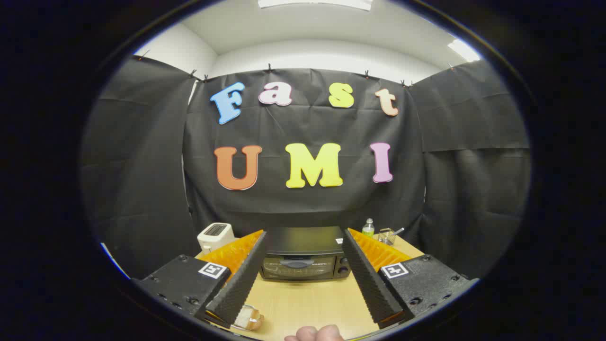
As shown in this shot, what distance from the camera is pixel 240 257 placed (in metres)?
0.09

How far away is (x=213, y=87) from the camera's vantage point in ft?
2.82

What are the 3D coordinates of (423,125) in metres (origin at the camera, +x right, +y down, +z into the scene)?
(0.945, -0.440, 0.913)

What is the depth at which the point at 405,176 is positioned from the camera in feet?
3.14

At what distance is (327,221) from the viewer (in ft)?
2.94

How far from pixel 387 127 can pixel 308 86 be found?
0.68 meters

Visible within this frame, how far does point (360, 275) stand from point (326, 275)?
472mm

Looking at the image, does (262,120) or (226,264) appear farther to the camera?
(262,120)

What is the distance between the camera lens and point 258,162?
0.89 m

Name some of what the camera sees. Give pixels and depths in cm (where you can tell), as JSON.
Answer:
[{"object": "white slot toaster", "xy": [215, 235], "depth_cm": 52.6}, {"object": "food", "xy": [248, 319]}, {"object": "small bottle", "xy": [368, 227], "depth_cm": 64.5}, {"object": "wire basket", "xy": [387, 235]}, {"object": "curved bar handle", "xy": [296, 263], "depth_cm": 37.6}, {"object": "pale wood-look table", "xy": [307, 303]}]

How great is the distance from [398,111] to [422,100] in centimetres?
29.8

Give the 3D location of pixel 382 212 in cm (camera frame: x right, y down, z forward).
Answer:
(52.1, 31.7, 93.6)

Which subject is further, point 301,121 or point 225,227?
point 301,121

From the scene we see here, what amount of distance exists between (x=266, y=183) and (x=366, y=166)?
2.115 feet

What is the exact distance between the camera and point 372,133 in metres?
0.97

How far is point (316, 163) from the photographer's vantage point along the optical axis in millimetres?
930

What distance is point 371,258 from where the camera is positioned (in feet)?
0.28

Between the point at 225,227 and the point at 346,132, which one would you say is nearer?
the point at 225,227
